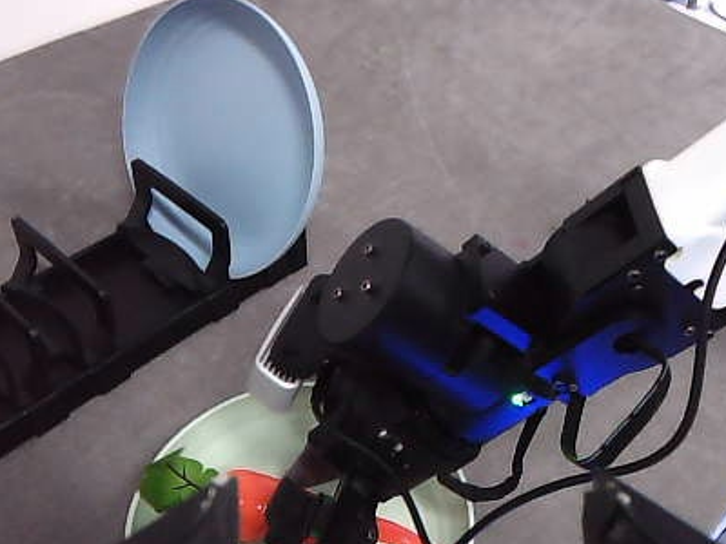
In camera coordinates, the blue plate @ [224, 124] has a depth of sixty-three centimetres.
Along the camera's viewing axis, the spot at [507, 71] is eighty-eight centimetres out.
From the lens, the spot at [440, 236] is about sixty-nine centimetres away.
The camera sees the spot at [39, 468] at a depth of fifty-three centimetres.
Along the optical axis, the spot at [425, 211] is offset behind the spot at [697, 202] by forty centimetres.
Going straight from the blue plate @ [224, 124] to the spot at [507, 71] covers thirty-seven centimetres.
